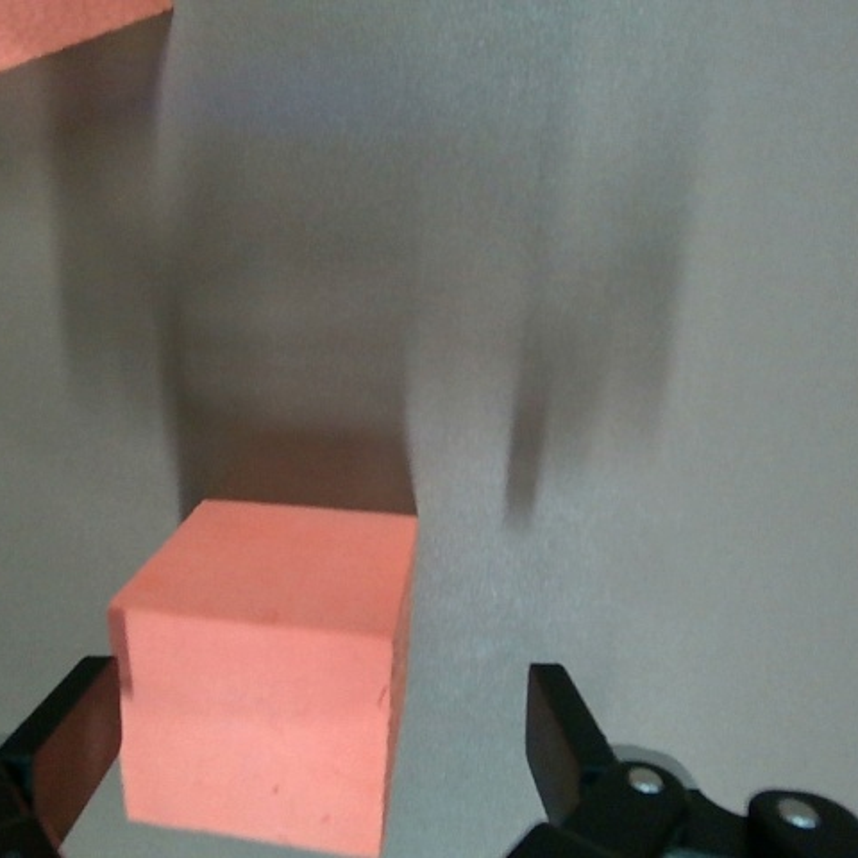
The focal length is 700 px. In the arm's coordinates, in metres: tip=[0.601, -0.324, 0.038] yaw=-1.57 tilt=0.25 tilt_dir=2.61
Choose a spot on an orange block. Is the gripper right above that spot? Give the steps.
Orange block: pixel (265, 689)
Going straight down, the gripper lands at: (325, 698)
Error right in the image ~ -0.009 m
Error up in the image ~ 0.015 m
Image right, in the arm's axes = (cos(yaw), sin(yaw)) = (cos(-1.57), sin(-1.57)) = (0.001, -1.000)
Image up, in the arm's axes = (-sin(yaw), cos(yaw)) = (1.000, 0.001)
Move = error right * image right + error up * image up = -0.009 * (0.001, -1.000) + 0.015 * (1.000, 0.001) = (0.015, 0.009) m
New position = tip + move = (0.601, -0.324) + (0.015, 0.009) = (0.616, -0.315) m
Distance to move = sqrt(0.015**2 + 0.009**2) = 0.017 m
Lined up (within 0.02 m)? 0.017 < 0.02, so yes
